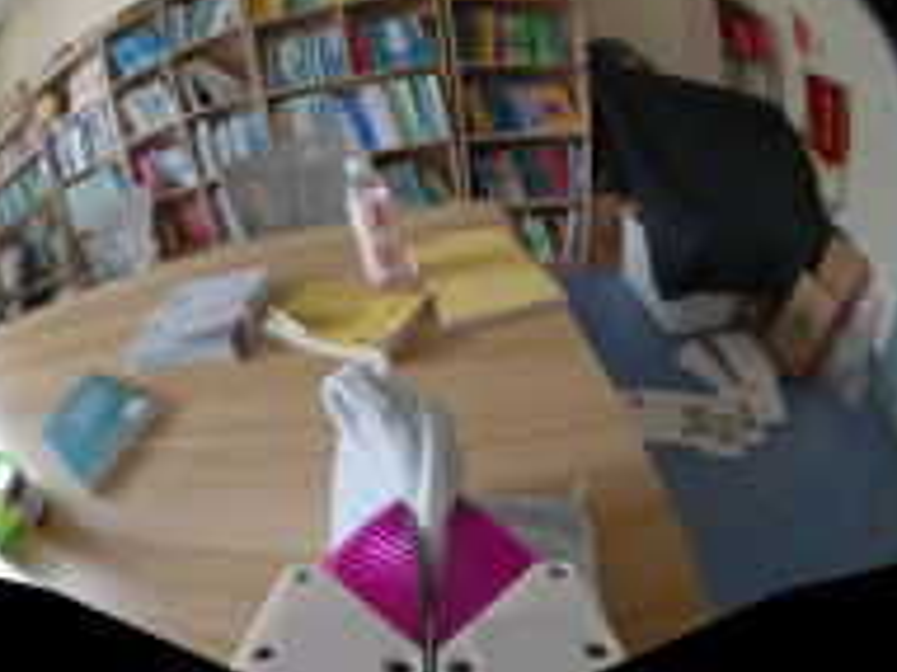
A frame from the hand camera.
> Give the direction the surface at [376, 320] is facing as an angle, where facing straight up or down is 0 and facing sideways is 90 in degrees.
4 deg.
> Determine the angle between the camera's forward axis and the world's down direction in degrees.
52 deg.
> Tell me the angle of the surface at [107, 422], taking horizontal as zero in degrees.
1 deg.
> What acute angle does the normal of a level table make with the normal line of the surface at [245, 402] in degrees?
0 deg.
